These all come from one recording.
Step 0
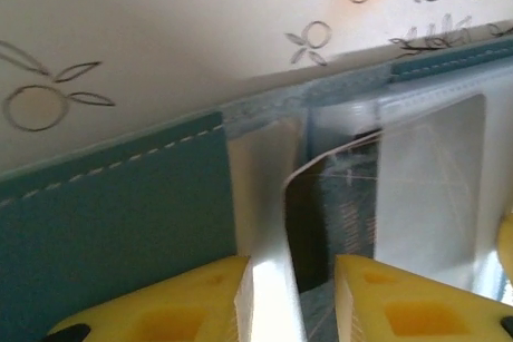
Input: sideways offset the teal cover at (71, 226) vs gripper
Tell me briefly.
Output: Roughly 3.6 cm left for the teal cover at (71, 226).
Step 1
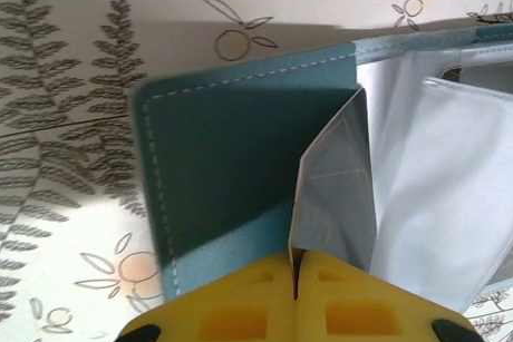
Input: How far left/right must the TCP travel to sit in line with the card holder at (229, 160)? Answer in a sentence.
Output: I'd say 1.6 cm left.
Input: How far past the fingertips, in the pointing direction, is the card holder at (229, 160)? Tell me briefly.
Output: Around 2.3 cm forward.
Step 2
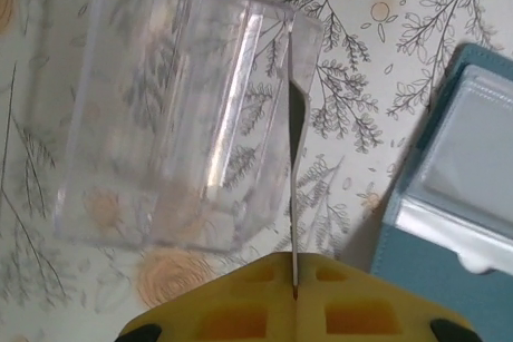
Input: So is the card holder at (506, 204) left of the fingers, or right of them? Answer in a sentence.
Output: Pretty sure it's right.
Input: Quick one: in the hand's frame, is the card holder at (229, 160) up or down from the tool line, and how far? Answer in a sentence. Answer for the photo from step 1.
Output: Moving 1.4 cm up aligns it.
